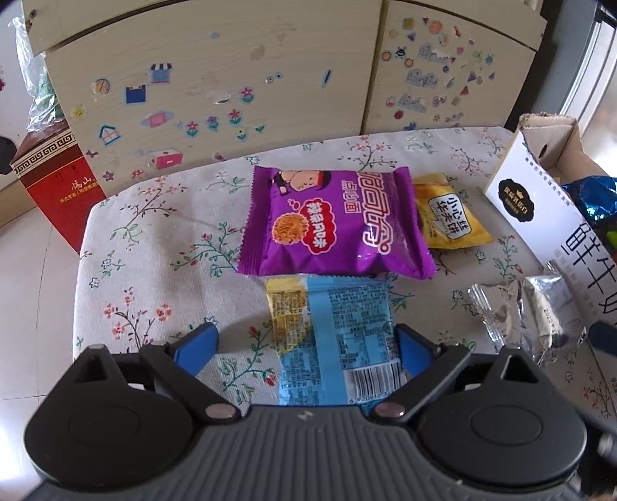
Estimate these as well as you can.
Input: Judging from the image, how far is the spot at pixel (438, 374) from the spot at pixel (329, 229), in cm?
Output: 10 centimetres
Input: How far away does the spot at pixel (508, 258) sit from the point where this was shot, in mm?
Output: 188 millimetres
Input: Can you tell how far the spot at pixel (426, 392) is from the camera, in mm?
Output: 65 millimetres
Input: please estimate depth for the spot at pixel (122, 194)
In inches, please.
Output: 9 inches
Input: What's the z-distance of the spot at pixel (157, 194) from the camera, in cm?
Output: 22 centimetres
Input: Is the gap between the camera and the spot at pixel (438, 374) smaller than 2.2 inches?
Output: no
